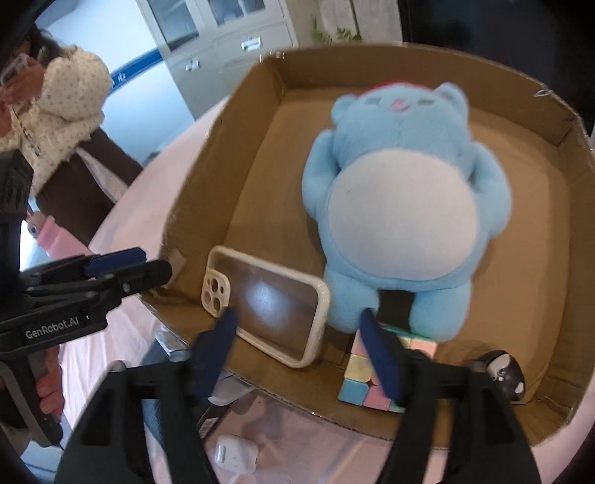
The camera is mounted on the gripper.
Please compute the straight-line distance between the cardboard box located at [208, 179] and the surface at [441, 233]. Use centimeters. ~21.0 cm
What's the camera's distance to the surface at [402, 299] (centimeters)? ~17.2 cm
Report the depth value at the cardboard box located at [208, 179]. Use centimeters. ~21.4 cm
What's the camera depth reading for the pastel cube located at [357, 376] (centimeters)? ~12.9 cm
